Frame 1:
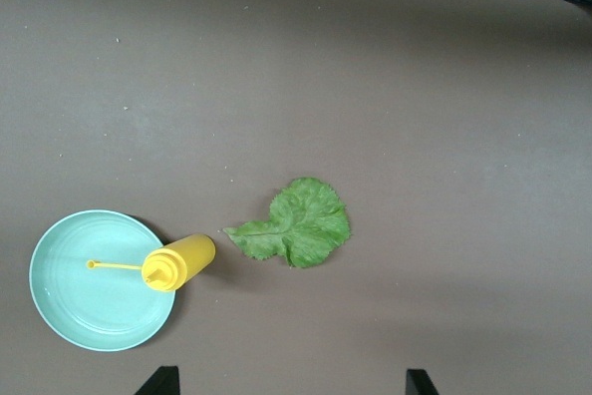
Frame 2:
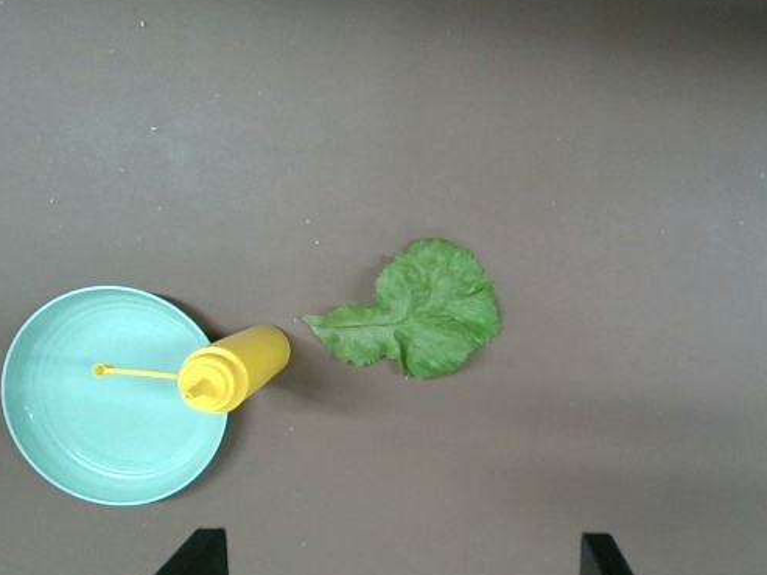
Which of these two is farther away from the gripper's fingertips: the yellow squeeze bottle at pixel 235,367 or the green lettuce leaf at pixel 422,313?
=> The green lettuce leaf
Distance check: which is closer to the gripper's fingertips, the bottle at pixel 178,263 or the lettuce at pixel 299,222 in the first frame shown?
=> The bottle
